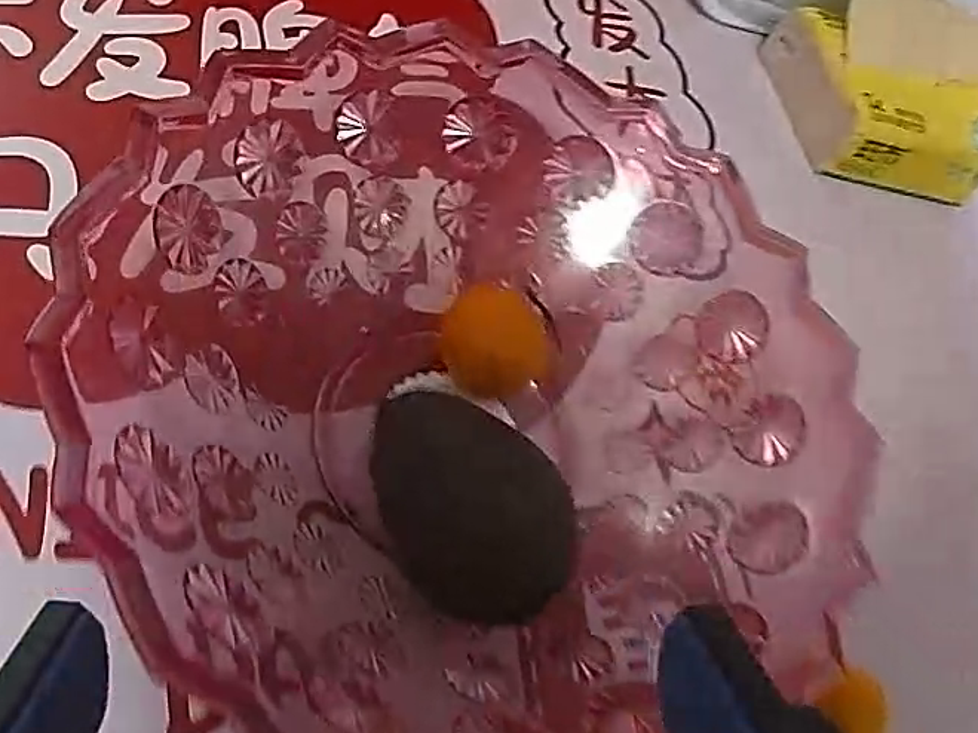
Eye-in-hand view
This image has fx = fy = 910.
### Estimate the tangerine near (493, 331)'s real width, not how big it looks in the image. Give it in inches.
1.5 inches

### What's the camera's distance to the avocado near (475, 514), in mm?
258 millimeters

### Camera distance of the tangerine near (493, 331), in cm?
31.5 centimeters

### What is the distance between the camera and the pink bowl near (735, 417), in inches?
12.6 inches

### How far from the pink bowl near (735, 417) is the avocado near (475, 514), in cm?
12.5 centimeters

